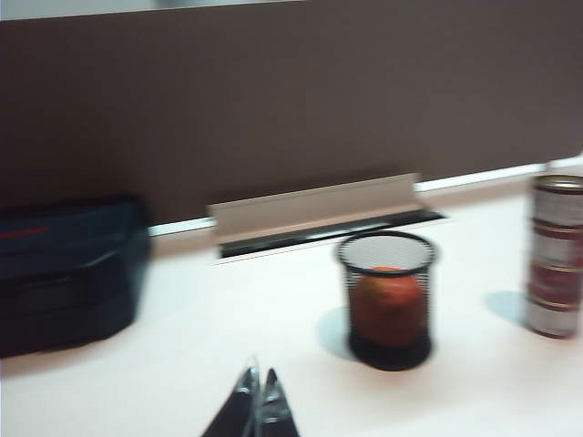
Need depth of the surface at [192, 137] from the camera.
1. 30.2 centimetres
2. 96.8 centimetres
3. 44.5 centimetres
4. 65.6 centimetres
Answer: 4
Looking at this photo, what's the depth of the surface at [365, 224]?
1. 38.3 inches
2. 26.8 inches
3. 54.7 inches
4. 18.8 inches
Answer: 2
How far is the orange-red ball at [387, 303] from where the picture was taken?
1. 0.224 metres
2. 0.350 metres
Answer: 2
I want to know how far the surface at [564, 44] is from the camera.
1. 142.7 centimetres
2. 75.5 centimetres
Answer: 2
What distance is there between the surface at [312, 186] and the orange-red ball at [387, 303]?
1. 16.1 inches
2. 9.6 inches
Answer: 1
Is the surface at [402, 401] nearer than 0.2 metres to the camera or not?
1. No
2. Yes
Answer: 1
